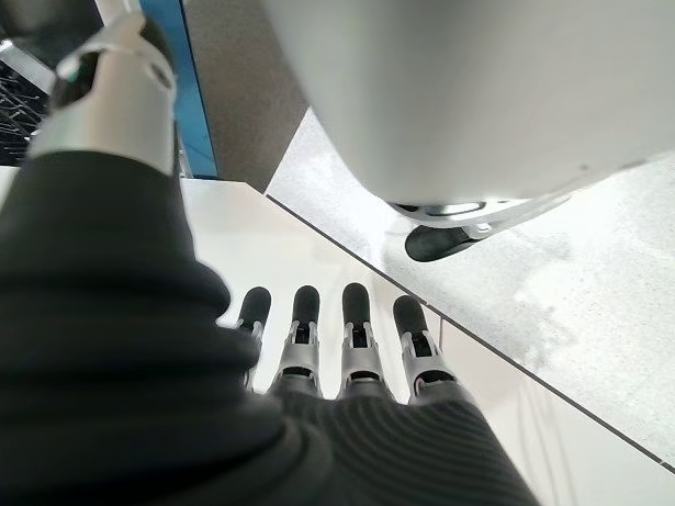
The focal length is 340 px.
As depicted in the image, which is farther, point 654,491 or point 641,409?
point 641,409

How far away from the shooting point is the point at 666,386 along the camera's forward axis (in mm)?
550

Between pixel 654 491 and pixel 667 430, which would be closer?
pixel 654 491

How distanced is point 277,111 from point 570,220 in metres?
0.499

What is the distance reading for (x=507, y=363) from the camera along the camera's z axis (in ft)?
1.579

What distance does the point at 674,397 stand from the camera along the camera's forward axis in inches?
21.65

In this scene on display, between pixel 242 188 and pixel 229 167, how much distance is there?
13.3 cm

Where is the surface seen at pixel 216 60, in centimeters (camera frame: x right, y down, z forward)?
(-22.4, -35.7, 61.0)

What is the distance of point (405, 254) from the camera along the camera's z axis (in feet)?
1.932

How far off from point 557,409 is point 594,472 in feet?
0.282

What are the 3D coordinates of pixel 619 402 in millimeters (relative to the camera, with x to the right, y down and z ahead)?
(420, 221, 567)

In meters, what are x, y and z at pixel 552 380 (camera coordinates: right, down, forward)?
(0.335, 0.197, 0.585)

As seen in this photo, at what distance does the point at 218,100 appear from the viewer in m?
0.615

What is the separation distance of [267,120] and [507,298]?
503 millimetres

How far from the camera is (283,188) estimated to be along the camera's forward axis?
62.1cm

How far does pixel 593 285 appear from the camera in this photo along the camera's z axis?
0.551 m

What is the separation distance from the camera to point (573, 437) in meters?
0.401

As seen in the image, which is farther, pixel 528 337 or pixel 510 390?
pixel 528 337

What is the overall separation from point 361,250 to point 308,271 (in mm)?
231

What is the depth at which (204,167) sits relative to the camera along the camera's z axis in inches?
17.86

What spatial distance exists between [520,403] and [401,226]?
28.7 centimetres
